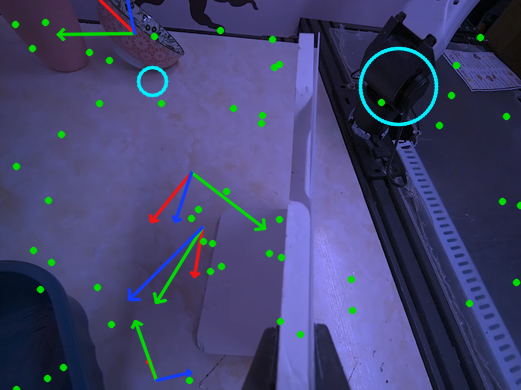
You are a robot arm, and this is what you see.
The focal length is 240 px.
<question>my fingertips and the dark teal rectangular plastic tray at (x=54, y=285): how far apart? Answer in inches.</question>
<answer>about 7.8 in</answer>
